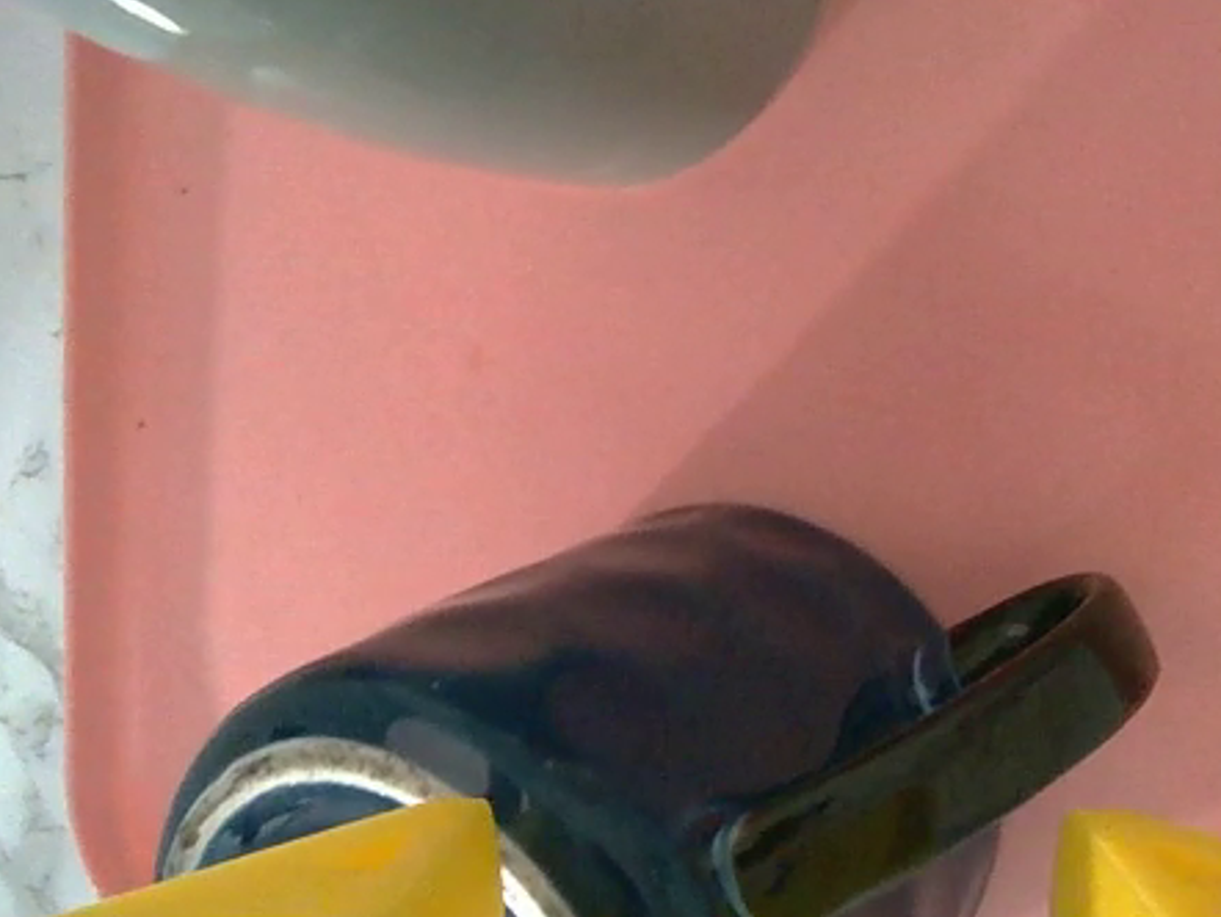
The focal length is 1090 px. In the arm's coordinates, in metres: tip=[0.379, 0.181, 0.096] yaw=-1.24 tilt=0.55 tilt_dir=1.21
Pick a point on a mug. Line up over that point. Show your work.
Mug: pixel (633, 705)
Spot straight below the gripper: (828, 805)
Gap right in the image ≈ -0.023 m
Gap up in the image ≈ 0.006 m
Image right, in the arm's axes = (cos(yaw), sin(yaw)) = (cos(-1.24), sin(-1.24)) = (0.325, -0.946)
Image up, in the arm's axes = (-sin(yaw), cos(yaw)) = (0.946, 0.325)
Move = gap right × image right + gap up × image up = -0.023 × (0.325, -0.946) + 0.006 × (0.946, 0.325) = (-0.002, 0.024) m
Goal = tip + move = (0.379, 0.181) + (-0.002, 0.024) = (0.377, 0.205) m
Distance to move = √((-0.002)² + 0.024²) = 0.024 m
Lined up before the move (within 0.02 m)? 0.024 ≥ 0.02, so no
